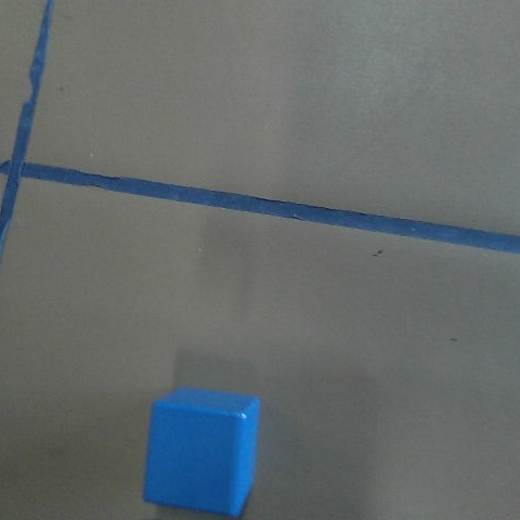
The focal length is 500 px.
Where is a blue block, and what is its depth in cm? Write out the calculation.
Pixel: (203, 432)
Opposite edges: (149, 445), (253, 456)
Size in the image = √((253 − 149)² + (456 − 445)²) = 105 px
Actual size ≈ 5.6 cm
Distance from the camera = focal length × actual size ÷ size in the image = 500 × 5.6 ÷ 105 = 26.7 cm
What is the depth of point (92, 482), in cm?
30.7
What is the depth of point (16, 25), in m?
0.343
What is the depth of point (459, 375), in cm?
28.9
